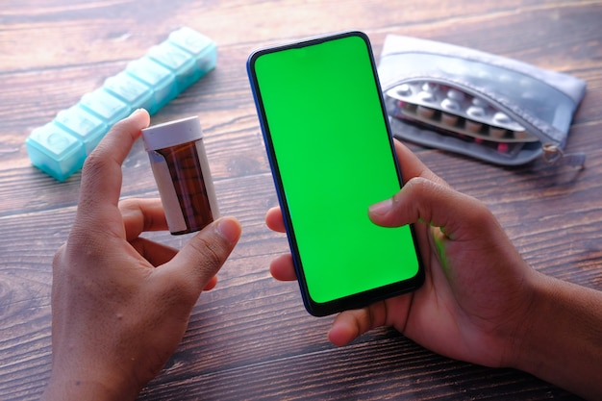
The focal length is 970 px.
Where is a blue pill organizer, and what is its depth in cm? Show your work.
Location: (121, 100)
Opposite edges: (33, 163), (210, 40)
Size in the image = sqrt((210 - 33)^2 + (163 - 40)^2) = 216 px
True size: about 15.2 cm
Depth = focal length * true size / size in the image = 970 * 15.2 / 216 = 68.3 cm
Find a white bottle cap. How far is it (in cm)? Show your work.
Location: (172, 134)
Opposite edges: (142, 139), (200, 127)
Size in the image = sqrt((200 - 142)^2 + (139 - 127)^2) = 59 px
True size: about 3.2 cm
Depth = focal length * true size / size in the image = 970 * 3.2 / 59 = 52.6 cm
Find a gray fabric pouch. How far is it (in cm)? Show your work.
Location: (478, 102)
Opposite edges: (380, 75), (584, 154)
Size in the image = sqrt((584 - 380)^2 + (154 - 75)^2) = 219 px
True size: about 15.5 cm
Depth = focal length * true size / size in the image = 970 * 15.5 / 219 = 68.7 cm
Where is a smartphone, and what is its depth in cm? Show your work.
Location: (334, 170)
Opposite edges: (305, 39), (363, 305)
Size in the image = sqrt((363 - 305)^2 + (305 - 39)^2) = 272 px
True size: about 16.1 cm
Depth = focal length * true size / size in the image = 970 * 16.1 / 272 = 57.4 cm
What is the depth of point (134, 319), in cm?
51.0
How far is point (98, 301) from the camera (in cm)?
51.5
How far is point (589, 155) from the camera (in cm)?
68.2
